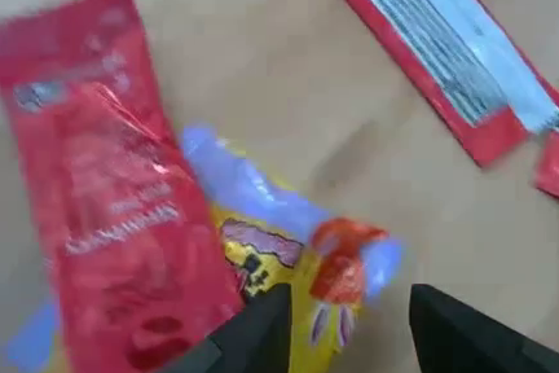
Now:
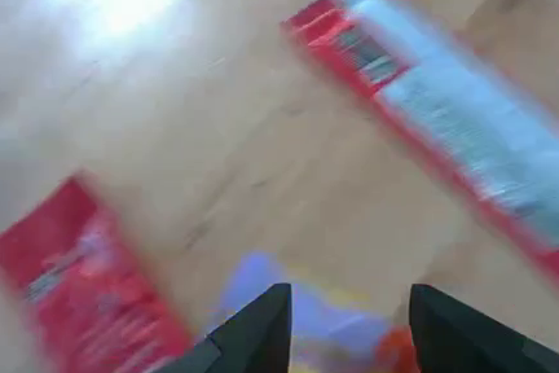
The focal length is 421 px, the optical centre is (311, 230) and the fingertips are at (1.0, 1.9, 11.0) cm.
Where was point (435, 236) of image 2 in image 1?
[366, 104]
